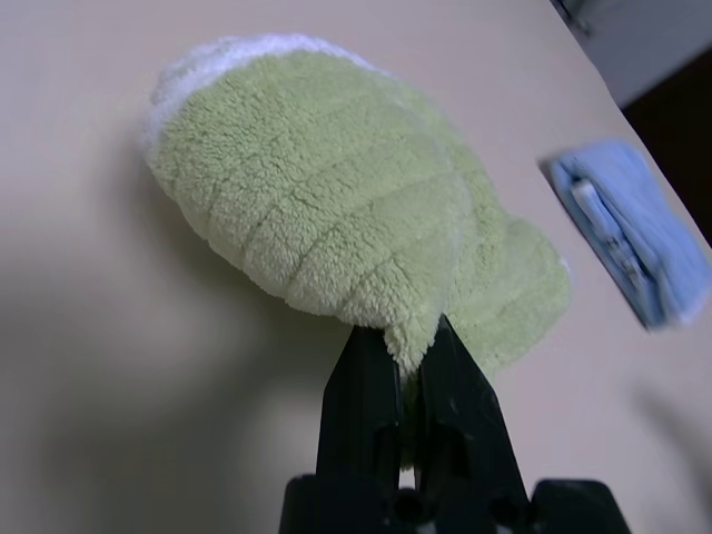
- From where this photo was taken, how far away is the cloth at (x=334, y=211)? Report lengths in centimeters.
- 9.9 centimeters.
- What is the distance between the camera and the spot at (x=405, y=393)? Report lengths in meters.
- 0.088 meters.
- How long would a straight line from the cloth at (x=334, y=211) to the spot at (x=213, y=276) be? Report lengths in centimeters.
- 8.1 centimeters.
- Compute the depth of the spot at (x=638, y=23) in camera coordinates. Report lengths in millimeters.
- 1543 millimeters.
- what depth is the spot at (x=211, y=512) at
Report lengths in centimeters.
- 13.1 centimeters.
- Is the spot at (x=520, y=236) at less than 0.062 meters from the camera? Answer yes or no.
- No.
